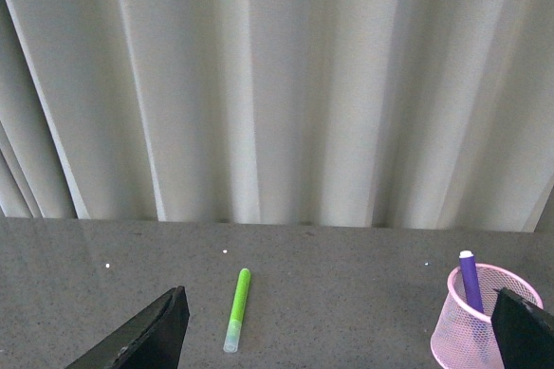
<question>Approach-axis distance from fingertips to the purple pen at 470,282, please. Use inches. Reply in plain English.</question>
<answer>About 9.2in, forward only.</answer>
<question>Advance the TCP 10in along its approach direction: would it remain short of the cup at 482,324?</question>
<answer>no</answer>
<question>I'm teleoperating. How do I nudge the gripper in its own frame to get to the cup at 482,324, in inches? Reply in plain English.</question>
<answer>It's 6.3in right, 7.5in down and 7.1in forward in the gripper's frame.</answer>
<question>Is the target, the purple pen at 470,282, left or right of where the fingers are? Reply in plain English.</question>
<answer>Right, as far as I can tell.</answer>
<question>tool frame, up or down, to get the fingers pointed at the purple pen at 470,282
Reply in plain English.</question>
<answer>The gripper should go down.</answer>
